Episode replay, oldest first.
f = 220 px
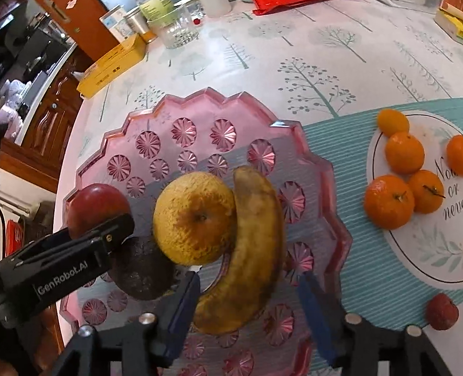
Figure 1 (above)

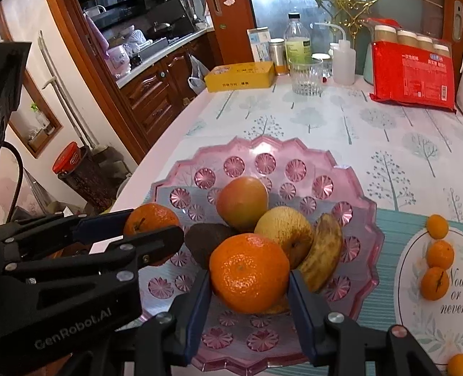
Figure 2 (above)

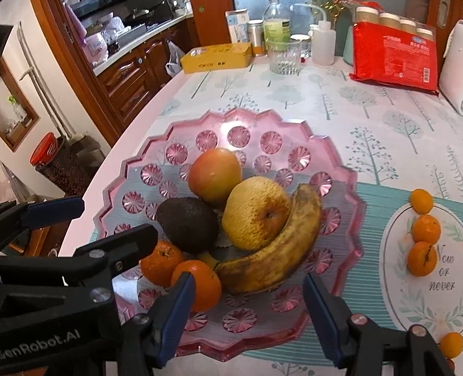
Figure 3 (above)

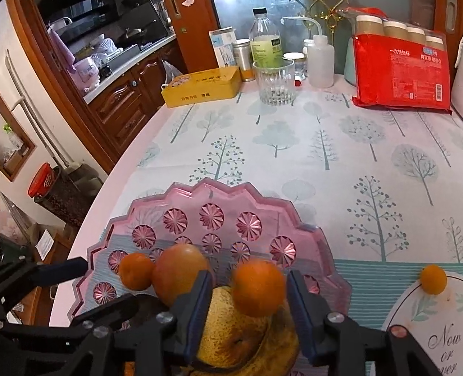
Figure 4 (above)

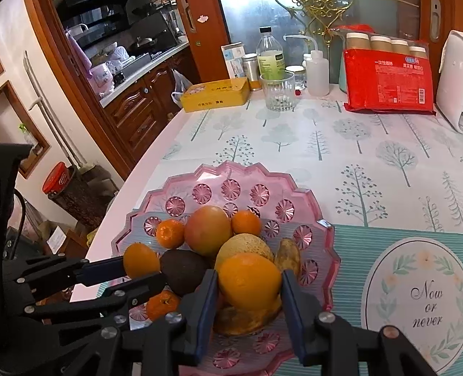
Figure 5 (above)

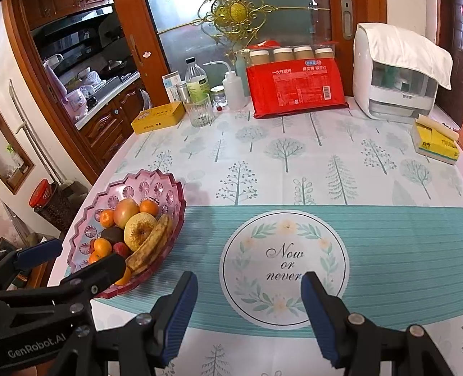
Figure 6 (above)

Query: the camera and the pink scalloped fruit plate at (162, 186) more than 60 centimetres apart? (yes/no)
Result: No
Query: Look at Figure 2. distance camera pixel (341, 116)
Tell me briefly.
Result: Pixel (341, 116) sits about 40.2 centimetres away.
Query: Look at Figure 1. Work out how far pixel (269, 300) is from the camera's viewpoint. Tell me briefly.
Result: That's 12.8 centimetres.
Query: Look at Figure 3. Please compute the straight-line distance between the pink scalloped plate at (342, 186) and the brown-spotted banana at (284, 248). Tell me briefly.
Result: Roughly 8.5 centimetres in a straight line.
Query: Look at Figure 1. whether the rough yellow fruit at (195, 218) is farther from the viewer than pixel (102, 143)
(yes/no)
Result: No
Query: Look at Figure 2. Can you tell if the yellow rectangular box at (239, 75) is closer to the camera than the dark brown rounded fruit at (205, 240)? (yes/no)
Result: No
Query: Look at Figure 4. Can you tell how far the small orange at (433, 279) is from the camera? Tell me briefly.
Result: I'd estimate 14.1 centimetres.
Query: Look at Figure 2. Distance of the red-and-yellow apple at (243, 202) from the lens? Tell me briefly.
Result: That's 23.4 centimetres.
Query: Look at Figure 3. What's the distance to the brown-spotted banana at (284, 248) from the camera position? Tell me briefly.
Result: The depth is 17.0 centimetres.
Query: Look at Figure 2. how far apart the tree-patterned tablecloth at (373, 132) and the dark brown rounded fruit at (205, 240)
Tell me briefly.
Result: That's roughly 36.9 centimetres.
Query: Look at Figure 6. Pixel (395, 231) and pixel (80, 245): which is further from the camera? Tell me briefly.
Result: I think pixel (80, 245).
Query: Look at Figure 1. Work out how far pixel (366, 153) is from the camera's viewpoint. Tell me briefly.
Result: That's 18.7 centimetres.
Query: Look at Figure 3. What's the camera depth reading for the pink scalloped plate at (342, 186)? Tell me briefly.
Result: Depth: 19.4 centimetres.
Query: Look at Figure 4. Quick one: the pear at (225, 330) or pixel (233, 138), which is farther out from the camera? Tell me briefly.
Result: Pixel (233, 138) is further.
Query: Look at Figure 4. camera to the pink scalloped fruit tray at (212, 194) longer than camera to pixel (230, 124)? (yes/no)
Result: No
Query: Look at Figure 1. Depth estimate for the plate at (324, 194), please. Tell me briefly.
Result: 11.9 centimetres.
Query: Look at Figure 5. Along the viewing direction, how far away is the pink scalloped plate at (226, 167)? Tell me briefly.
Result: It's about 30.7 centimetres away.
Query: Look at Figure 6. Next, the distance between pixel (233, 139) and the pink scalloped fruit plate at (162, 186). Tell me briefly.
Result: My estimate is 23.9 centimetres.
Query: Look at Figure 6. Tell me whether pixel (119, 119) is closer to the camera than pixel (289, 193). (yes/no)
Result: No
